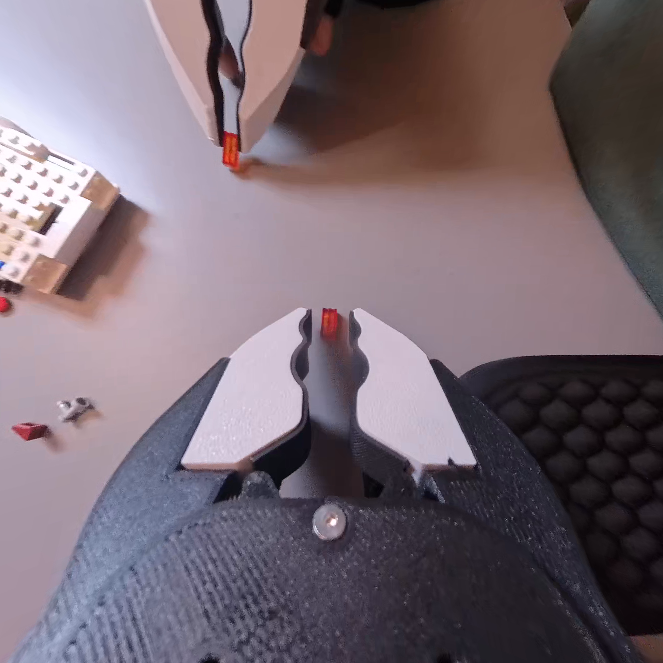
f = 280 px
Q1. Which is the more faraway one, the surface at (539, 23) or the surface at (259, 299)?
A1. The surface at (539, 23)

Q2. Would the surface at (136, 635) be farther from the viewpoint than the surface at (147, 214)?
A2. No

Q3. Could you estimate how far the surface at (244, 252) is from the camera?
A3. 15.6 cm

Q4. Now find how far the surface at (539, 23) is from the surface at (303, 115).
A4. 18.8 cm

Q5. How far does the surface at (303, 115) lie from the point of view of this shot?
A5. 17.2 cm

